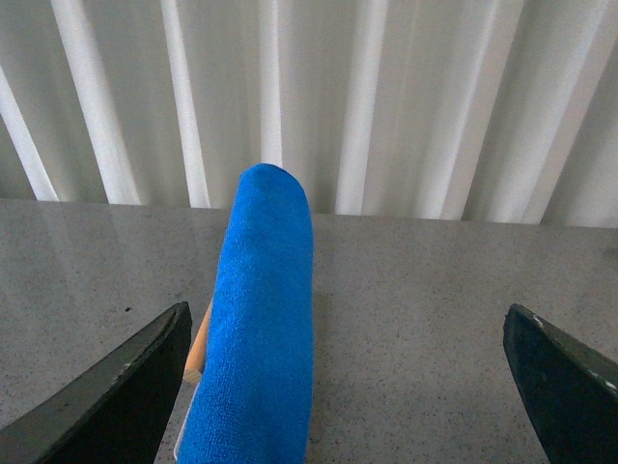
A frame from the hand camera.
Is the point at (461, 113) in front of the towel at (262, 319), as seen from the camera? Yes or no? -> No.
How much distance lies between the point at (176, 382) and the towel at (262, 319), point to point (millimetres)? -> Straight line: 192 mm.
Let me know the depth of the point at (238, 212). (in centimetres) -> I'd say 39.3 cm.
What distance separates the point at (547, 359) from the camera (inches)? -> It's about 3.3 in away.
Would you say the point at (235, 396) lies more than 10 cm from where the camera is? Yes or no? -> Yes.
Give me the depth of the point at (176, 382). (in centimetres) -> It's about 9.2 cm away.
